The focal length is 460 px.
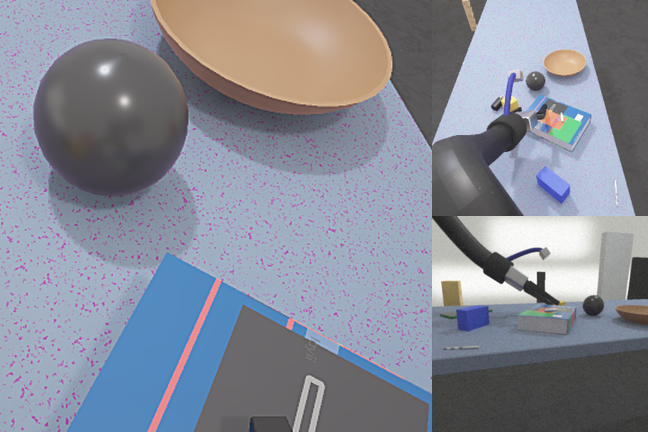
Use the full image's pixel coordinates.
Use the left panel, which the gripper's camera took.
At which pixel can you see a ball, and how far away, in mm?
[111,116], 164 mm

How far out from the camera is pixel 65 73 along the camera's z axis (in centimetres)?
16.7

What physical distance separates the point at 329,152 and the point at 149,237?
0.132m

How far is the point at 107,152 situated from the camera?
0.168 meters

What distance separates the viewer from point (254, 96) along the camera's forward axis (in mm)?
241

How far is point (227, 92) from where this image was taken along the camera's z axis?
9.88 inches

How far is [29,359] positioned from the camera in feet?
0.529

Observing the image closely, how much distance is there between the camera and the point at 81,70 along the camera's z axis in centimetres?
16.5

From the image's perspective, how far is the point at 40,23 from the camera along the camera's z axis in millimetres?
270

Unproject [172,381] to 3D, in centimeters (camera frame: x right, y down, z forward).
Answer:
(-1.4, 5.1, 13.9)

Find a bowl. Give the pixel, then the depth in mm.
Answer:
[279, 50], 324 mm

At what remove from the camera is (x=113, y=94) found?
0.164m

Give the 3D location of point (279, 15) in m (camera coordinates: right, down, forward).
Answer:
(0.045, -0.145, 0.339)
